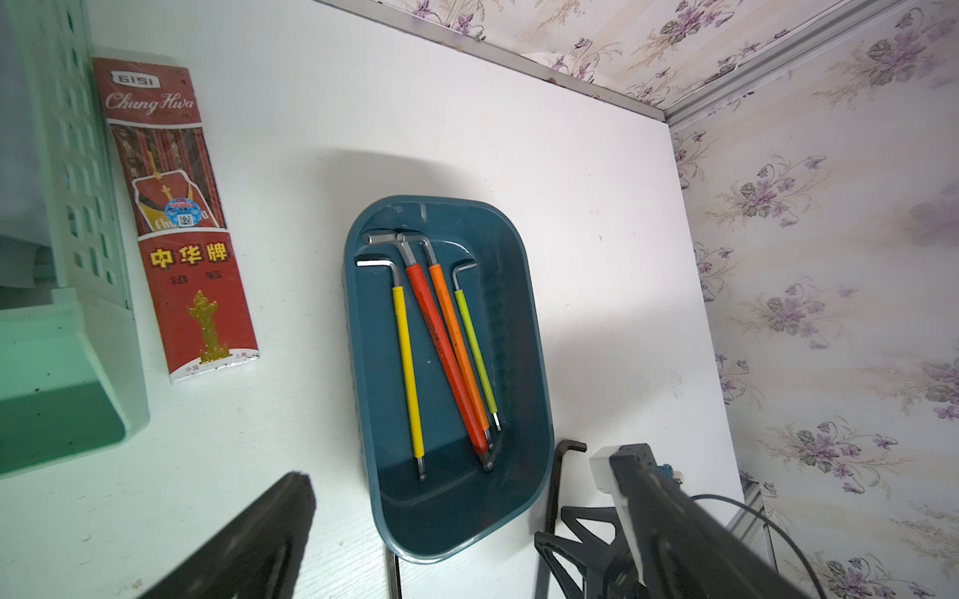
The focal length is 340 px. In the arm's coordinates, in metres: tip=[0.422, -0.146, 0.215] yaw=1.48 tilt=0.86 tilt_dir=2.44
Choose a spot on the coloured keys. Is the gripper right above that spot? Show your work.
Coloured keys: pixel (446, 352)
Spot straight below the gripper: (327, 410)
Offset right in the picture ≈ 0.097 m
Offset up in the picture ≈ 0.044 m
Picture right, in the arm's axes = (cos(yaw), sin(yaw)) = (cos(1.48), sin(1.48)) = (0.091, 0.996)
Picture up, in the arm's axes = (-sin(yaw), cos(yaw)) = (-0.996, 0.091)
Move = offset right × picture right + offset up × picture up = 0.097 × (0.091, 0.996) + 0.044 × (-0.996, 0.091) = (-0.035, 0.101) m
Goal = tip + move = (0.422, -0.146) + (-0.035, 0.101) = (0.387, -0.045) m
Length of the move = √((-0.035)² + 0.101²) = 0.107 m
Lined up (within 0.02 m)? 0.107 ≥ 0.02, so no
